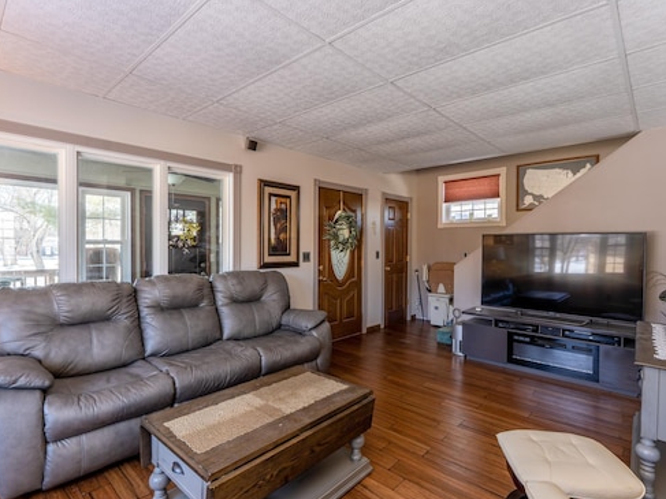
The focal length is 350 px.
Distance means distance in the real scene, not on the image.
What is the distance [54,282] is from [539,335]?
170 inches

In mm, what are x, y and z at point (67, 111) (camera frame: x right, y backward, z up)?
(-1990, -2716, 1041)

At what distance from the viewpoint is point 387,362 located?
3903mm

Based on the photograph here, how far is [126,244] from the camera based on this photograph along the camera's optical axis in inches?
123

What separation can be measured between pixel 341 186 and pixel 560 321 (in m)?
3.02

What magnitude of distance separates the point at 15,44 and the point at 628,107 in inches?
167

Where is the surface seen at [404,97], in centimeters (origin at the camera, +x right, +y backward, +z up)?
(55, -267, 116)

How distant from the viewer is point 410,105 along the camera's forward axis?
282 cm

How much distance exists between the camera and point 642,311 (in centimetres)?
317

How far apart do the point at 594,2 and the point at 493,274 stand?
9.63ft

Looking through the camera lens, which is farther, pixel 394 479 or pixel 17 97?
pixel 17 97

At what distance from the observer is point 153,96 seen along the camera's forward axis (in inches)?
109

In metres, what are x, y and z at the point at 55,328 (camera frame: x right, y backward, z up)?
(-1.79, -2.35, -0.51)

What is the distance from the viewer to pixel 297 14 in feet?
5.64

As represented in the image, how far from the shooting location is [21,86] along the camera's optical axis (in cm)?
253

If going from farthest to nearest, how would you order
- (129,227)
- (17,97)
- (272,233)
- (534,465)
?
(272,233) > (129,227) > (17,97) > (534,465)

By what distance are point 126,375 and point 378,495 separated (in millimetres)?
1692

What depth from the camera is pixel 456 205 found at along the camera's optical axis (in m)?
5.56

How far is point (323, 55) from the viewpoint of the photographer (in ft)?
6.87

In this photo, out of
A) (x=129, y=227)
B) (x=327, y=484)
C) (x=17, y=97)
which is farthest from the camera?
(x=129, y=227)

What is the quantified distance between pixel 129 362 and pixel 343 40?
8.32ft

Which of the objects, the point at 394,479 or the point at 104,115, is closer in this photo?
the point at 394,479
